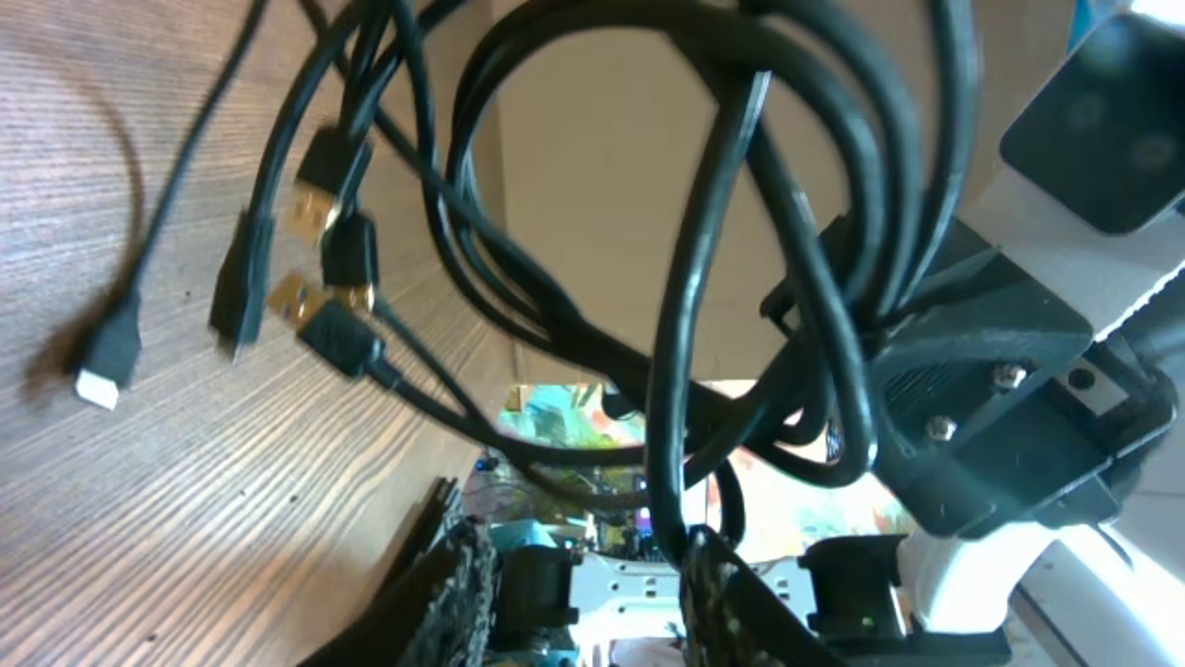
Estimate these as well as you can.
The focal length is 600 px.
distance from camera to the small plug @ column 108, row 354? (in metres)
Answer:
Somewhere near 0.246m.
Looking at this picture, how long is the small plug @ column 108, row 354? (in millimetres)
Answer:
49mm end to end.
